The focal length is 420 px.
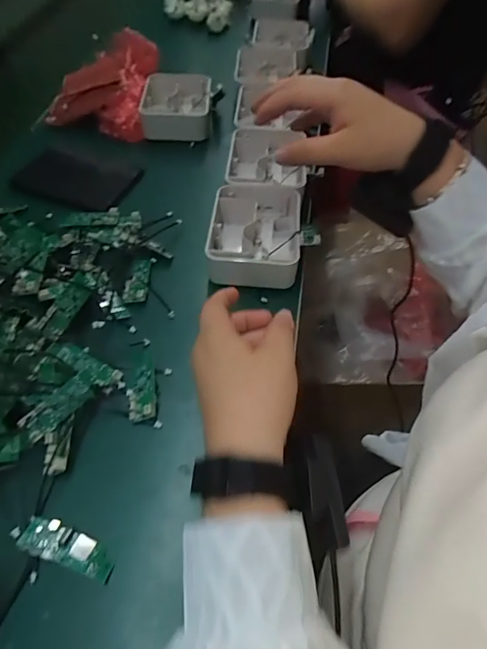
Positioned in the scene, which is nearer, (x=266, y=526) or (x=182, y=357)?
(x=266, y=526)

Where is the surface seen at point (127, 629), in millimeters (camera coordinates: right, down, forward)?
(-79, 207, 285)

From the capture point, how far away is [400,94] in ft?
2.861

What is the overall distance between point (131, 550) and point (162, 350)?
17.6cm

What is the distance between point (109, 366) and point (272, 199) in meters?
0.272

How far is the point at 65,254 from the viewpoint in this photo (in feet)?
1.546

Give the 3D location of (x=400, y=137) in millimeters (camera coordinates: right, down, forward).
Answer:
(135, -161, 363)

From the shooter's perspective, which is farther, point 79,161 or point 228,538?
point 79,161

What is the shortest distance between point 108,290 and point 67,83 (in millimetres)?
480

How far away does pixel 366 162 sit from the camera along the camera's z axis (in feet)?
1.222

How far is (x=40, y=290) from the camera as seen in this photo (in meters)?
0.396

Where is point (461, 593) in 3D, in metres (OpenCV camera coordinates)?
(0.098, 0.121, 0.190)

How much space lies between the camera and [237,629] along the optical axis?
0.198 meters

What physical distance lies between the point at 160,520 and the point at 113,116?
1.801ft

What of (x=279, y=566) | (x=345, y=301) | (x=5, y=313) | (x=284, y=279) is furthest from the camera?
(x=345, y=301)

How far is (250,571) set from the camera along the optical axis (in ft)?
0.696

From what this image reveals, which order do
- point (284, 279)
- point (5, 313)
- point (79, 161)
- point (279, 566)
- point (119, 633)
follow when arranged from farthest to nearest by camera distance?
point (79, 161) > point (284, 279) > point (5, 313) > point (119, 633) > point (279, 566)

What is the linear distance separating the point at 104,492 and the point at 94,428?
0.059 m

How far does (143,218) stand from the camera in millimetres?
523

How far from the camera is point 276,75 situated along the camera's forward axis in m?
0.718

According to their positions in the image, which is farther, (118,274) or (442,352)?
(118,274)

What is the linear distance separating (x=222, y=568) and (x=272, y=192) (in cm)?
40.4

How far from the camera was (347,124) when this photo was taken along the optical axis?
35.8 cm
